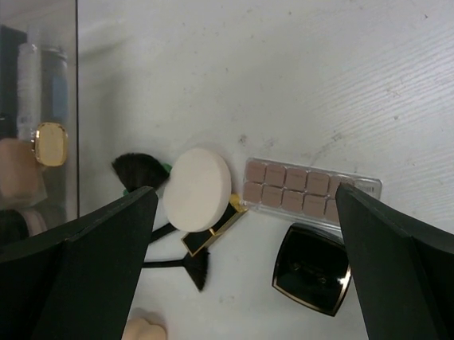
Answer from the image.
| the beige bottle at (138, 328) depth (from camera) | 34.9 centimetres |
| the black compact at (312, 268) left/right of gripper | Right |
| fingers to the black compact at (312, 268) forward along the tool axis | 1.6 centimetres |
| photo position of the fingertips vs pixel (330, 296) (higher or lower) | Higher |
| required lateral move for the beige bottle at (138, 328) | Left |
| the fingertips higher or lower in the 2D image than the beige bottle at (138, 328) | Higher |
